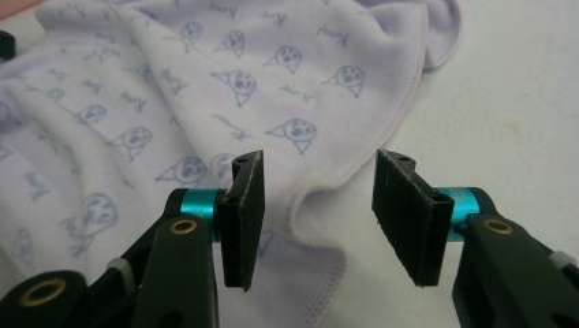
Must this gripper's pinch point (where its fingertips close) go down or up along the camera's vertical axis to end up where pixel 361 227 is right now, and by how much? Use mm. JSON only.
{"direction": "down", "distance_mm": 24}

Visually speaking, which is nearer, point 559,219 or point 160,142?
point 559,219

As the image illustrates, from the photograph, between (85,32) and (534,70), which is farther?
(85,32)

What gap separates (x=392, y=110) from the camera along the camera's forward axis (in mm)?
171

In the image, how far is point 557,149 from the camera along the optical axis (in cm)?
15.7

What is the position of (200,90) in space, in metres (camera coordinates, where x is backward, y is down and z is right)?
(-0.186, -0.045, -0.056)

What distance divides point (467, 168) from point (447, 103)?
52 mm

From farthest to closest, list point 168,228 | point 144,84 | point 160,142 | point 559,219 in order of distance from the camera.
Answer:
point 144,84, point 160,142, point 559,219, point 168,228

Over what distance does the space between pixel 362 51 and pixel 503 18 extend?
145mm

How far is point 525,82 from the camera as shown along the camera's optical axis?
7.51 inches

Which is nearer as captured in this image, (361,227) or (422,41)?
(361,227)

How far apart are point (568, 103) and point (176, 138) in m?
0.23

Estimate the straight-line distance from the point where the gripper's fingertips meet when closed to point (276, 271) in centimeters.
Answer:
4.3

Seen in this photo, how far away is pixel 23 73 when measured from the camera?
0.25 meters

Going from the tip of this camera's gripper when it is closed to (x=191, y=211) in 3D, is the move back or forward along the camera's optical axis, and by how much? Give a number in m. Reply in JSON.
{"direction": "back", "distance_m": 0.034}

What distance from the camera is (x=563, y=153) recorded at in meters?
0.15

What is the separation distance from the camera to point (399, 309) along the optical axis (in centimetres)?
11.7

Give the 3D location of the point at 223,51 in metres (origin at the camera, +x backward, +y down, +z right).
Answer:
(-0.217, -0.082, -0.048)

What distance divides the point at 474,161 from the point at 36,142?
0.27 meters

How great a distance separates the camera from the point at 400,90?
0.569 feet

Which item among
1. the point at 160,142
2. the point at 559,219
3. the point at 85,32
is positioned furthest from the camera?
the point at 85,32

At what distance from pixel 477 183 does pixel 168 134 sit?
17.3 cm

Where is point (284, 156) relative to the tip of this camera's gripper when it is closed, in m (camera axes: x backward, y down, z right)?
(-0.042, -0.010, -0.011)

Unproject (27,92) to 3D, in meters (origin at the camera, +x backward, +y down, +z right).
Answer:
(-0.222, -0.054, -0.196)

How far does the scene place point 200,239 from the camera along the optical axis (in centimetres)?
6.3

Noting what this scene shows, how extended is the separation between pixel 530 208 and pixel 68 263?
0.21 meters

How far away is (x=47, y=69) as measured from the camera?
0.25 m
